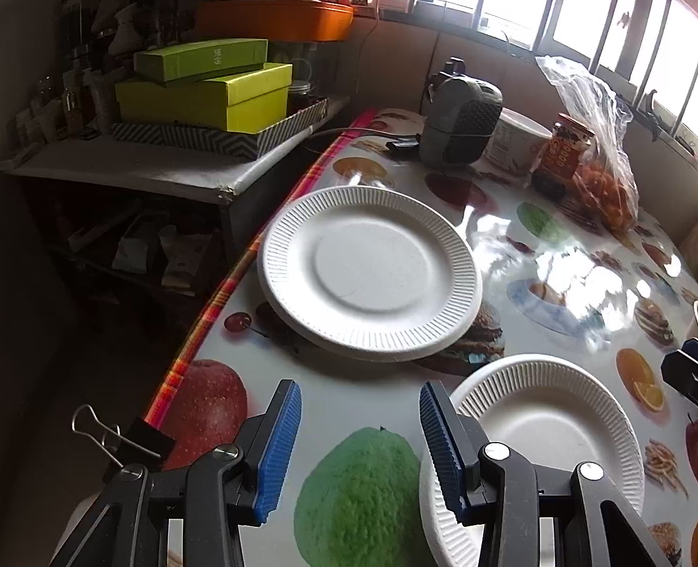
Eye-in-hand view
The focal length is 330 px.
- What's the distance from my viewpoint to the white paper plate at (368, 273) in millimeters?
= 254
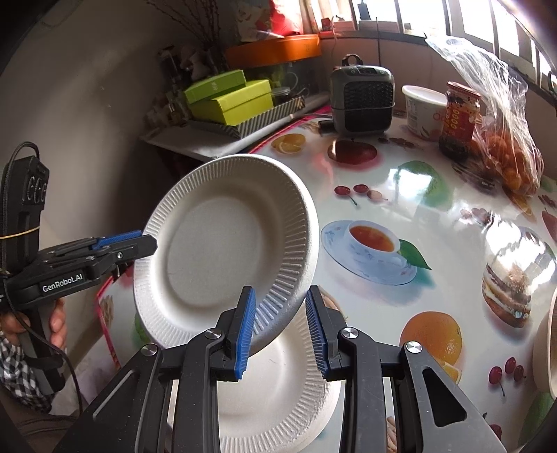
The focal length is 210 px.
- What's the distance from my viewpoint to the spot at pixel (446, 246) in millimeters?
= 180
